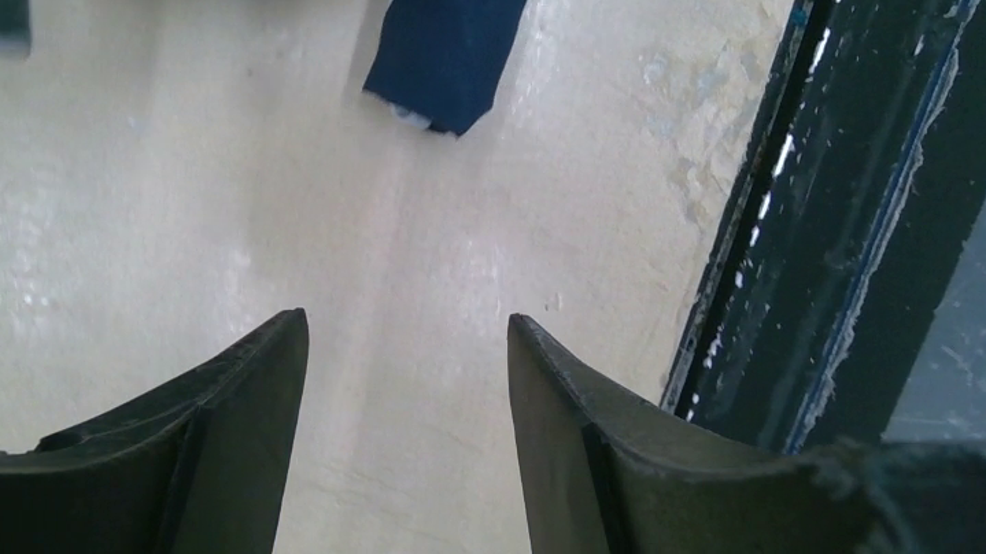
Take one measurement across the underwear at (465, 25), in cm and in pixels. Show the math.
Actual size: about 4.3 cm
Edge pixels: (390, 0), (513, 42)
Size in pixels = sqrt((513 - 390)^2 + (42 - 0)^2) = 130 px
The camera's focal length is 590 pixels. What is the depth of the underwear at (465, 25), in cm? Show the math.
Depth = focal length * actual size / size in pixels = 590 * 4.3 / 130 = 19.5 cm
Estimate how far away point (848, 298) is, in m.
0.274
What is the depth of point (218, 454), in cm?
8.6
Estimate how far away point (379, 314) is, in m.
0.237
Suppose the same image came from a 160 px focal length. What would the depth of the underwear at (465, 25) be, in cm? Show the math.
Depth = focal length * actual size / size in pixels = 160 * 4.3 / 130 = 5.3 cm
